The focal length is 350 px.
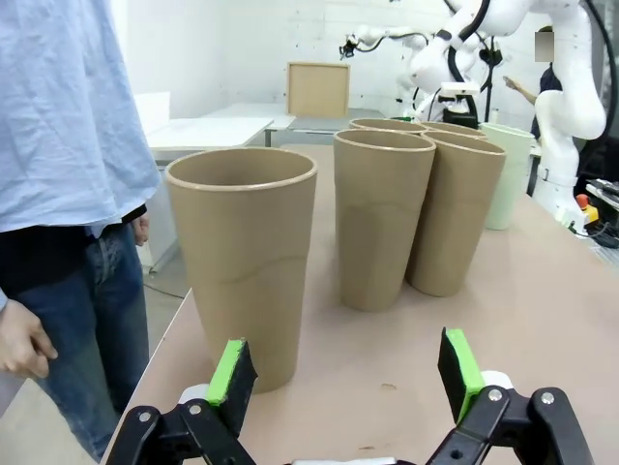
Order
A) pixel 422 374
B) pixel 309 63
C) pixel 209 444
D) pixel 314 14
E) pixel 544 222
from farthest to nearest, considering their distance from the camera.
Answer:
pixel 314 14 > pixel 309 63 > pixel 544 222 > pixel 422 374 > pixel 209 444

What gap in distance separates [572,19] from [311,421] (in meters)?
1.104

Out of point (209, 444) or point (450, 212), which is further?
point (450, 212)

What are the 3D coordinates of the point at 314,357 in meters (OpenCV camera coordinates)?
(0.003, 0.097, 0.274)

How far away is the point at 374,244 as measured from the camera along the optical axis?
289 millimetres

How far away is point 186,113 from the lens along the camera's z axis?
228.9 cm

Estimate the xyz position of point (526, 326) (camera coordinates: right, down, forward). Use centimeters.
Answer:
(22.0, 9.0, 30.2)

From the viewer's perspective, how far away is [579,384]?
226 millimetres

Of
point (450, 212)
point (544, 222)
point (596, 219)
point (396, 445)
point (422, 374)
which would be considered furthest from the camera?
point (596, 219)

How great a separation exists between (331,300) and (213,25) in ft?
9.972

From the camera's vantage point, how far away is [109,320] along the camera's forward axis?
1.860 feet

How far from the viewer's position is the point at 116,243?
1.723 ft

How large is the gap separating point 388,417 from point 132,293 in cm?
53.5

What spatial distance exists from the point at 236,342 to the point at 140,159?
483 millimetres

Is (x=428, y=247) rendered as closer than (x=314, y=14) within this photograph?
Yes

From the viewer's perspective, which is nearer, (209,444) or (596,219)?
(209,444)

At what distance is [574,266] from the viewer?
0.409 metres

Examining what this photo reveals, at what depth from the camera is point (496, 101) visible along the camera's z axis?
3.006 m

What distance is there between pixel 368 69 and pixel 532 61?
5.817 feet

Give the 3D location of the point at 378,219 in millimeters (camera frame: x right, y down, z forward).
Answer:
(54, -15, 276)

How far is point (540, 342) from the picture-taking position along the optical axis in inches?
11.04

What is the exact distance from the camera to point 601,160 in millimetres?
1961

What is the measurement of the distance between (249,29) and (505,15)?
9.712ft
